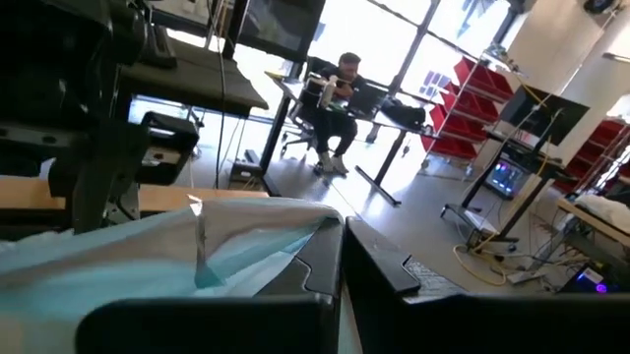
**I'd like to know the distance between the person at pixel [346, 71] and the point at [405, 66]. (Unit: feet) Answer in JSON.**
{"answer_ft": 5.8}

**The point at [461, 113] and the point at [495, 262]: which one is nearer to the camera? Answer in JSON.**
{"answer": "point at [495, 262]"}

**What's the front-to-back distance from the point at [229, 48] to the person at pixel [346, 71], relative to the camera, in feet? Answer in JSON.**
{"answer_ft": 4.4}

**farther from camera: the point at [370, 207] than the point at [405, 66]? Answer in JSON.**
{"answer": false}

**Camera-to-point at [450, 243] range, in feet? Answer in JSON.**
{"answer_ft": 9.4}

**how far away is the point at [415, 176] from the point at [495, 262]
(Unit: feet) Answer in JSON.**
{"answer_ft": 5.0}

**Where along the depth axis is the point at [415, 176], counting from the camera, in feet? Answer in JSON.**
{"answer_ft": 13.6}

